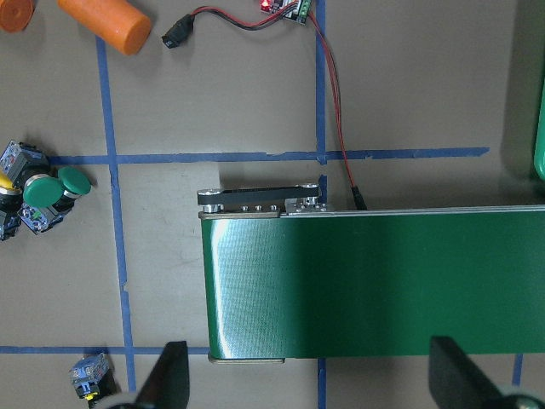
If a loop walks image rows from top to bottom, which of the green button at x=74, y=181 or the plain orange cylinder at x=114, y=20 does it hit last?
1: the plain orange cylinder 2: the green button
2: the green button
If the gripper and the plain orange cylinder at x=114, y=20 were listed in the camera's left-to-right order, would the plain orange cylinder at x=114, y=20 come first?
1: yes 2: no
1: yes
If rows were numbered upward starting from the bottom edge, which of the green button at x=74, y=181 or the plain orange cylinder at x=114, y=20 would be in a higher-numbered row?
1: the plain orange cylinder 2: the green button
1: the plain orange cylinder
